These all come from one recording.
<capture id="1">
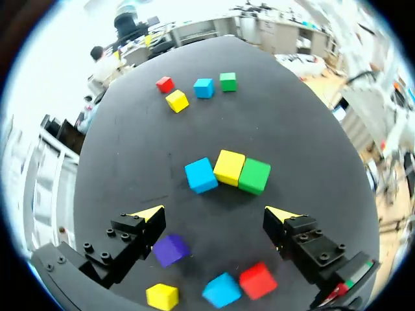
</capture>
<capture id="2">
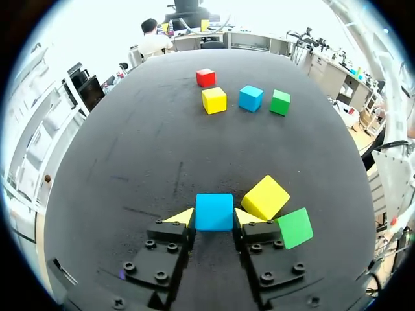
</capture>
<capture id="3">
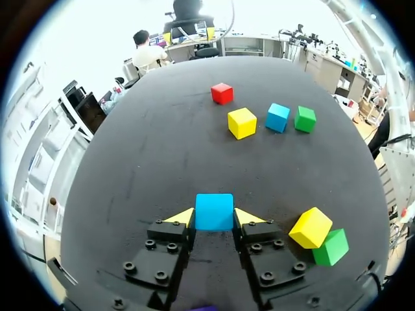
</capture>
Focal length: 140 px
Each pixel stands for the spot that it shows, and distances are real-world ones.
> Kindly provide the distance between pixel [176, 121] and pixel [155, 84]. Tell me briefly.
264 millimetres
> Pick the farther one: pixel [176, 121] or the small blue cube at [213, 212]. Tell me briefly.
That would be pixel [176, 121].
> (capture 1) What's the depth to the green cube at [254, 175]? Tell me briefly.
The depth is 146 millimetres.
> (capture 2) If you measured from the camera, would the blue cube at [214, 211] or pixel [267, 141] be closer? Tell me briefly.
The blue cube at [214, 211] is closest.
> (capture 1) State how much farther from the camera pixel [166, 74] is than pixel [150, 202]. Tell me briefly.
It's 174 millimetres deeper.
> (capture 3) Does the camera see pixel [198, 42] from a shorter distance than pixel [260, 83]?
No.
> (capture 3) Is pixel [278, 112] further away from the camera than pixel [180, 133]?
No.
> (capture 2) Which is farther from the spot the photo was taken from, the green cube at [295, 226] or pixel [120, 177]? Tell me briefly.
Pixel [120, 177] is farther.
